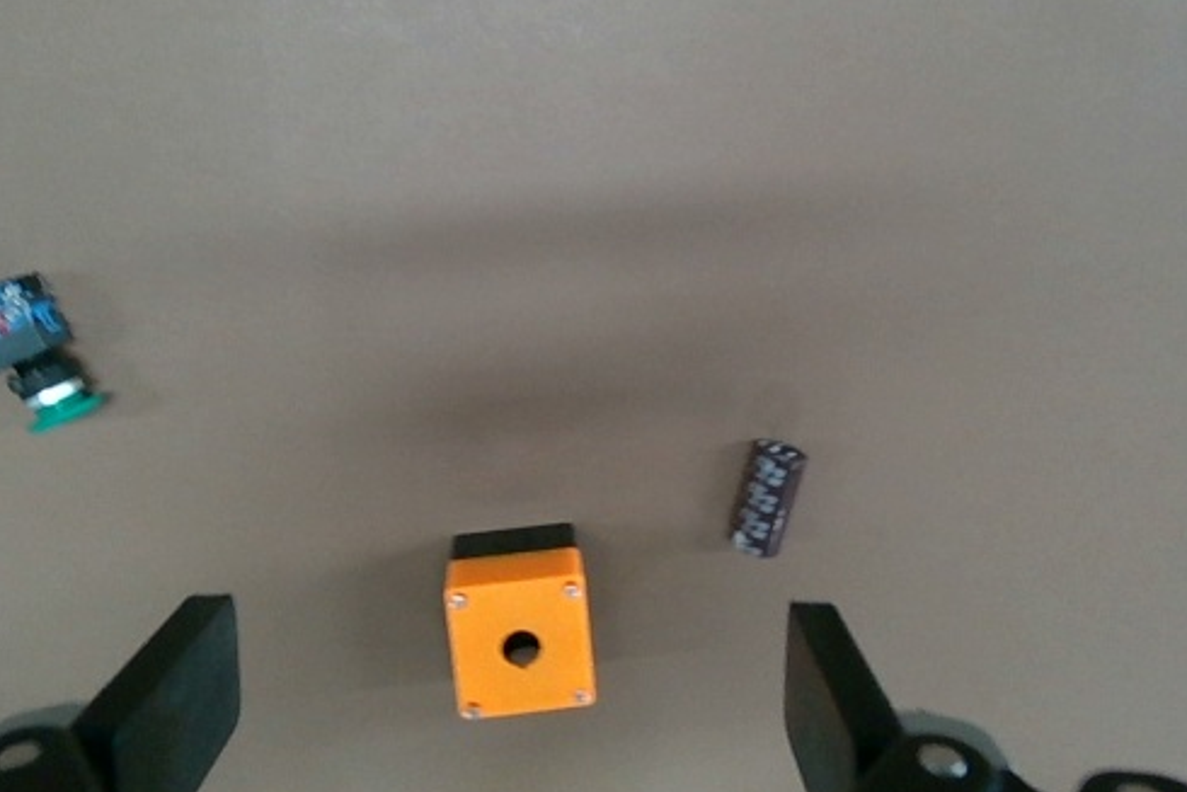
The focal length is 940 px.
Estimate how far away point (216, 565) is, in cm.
53.7
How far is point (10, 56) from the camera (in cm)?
47.0
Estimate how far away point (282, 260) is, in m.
0.504
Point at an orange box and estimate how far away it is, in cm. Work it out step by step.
Pixel: (514, 597)
Edges: (508, 531), (528, 709)
Apparent span = √((528 - 508)² + (709 - 531)²) = 179 px
Physical span ≈ 9.5 cm
Depth = focal length × physical span / apparent span = 940 × 9.5 / 179 = 49.9 cm
